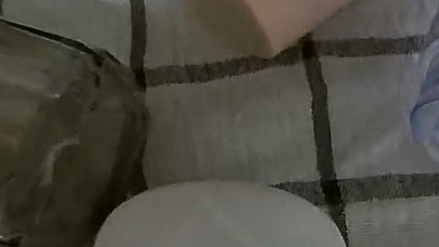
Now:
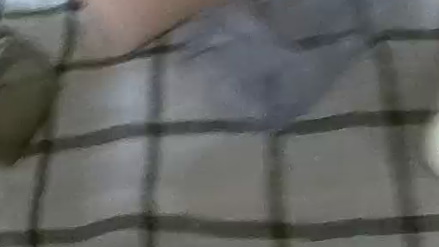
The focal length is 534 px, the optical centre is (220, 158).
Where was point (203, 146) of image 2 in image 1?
[414, 220]
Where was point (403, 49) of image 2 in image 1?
out of view
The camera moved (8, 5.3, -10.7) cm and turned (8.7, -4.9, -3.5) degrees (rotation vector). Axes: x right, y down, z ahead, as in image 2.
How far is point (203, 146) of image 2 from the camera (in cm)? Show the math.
Match in image 1: (414, 220)
Lens distortion: too large to triangulate
Depth: about 25.4 cm
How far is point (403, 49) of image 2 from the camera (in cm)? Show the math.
Match in image 1: out of view, so can't triangulate
Depth: about 25.8 cm
